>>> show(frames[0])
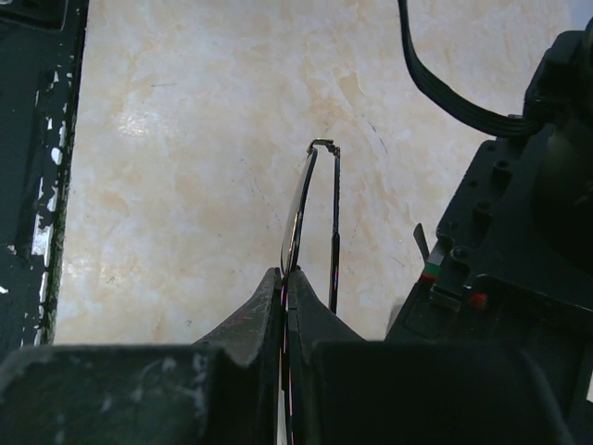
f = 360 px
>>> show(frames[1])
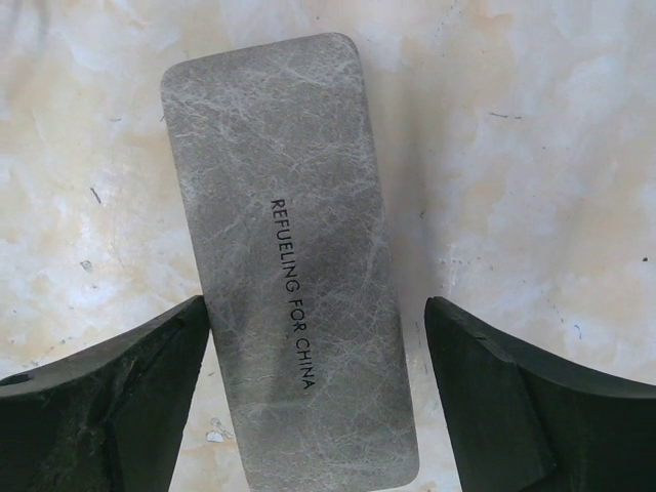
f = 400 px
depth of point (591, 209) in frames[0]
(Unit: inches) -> 3.2
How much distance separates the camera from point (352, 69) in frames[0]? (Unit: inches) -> 15.1
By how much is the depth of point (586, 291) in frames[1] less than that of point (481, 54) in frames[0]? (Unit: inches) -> 12.6
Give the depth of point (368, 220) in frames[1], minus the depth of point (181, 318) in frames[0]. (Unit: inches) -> -5.5
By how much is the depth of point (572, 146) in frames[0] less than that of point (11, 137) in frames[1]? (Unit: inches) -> 3.4
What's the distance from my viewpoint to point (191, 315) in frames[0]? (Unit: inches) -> 10.7
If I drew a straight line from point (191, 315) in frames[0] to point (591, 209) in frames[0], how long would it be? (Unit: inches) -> 9.8
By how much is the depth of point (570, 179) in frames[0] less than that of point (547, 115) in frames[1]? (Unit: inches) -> 2.8
